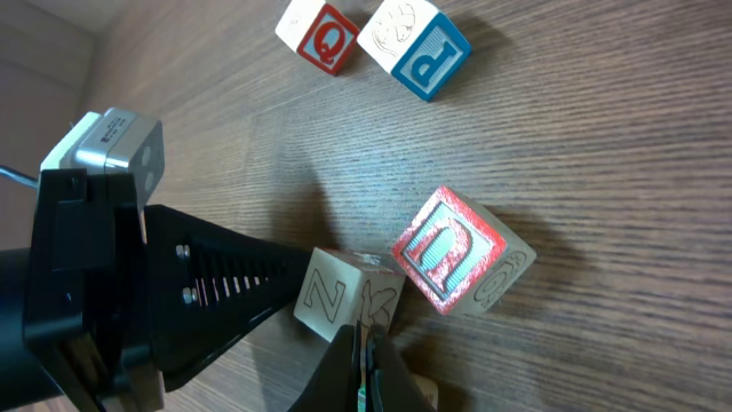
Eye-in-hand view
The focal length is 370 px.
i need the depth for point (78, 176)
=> 12.7 centimeters
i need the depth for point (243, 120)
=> 27.4 centimeters
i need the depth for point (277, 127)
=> 24.3 centimeters
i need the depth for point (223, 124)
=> 29.2 centimeters
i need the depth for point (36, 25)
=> 64.1 centimeters
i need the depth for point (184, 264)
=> 14.9 centimeters
